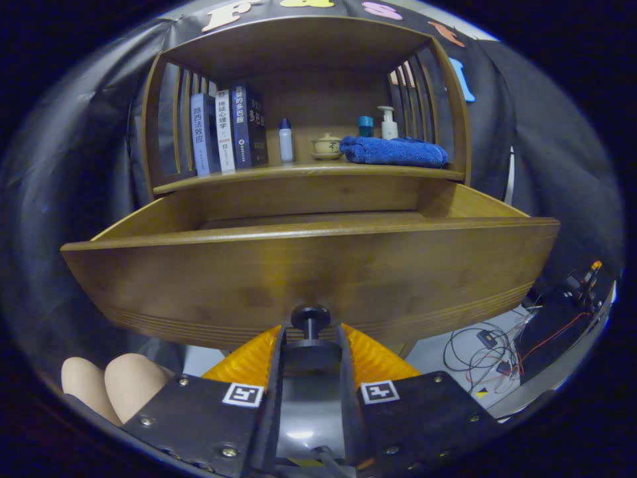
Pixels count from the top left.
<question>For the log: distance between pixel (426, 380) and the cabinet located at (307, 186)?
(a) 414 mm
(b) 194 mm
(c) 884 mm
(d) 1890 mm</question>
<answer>a</answer>
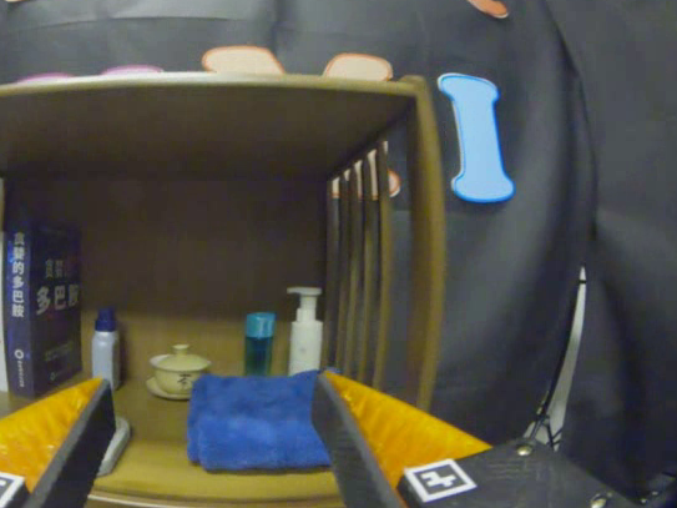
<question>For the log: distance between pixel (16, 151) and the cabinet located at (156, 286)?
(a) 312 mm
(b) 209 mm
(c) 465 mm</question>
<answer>a</answer>
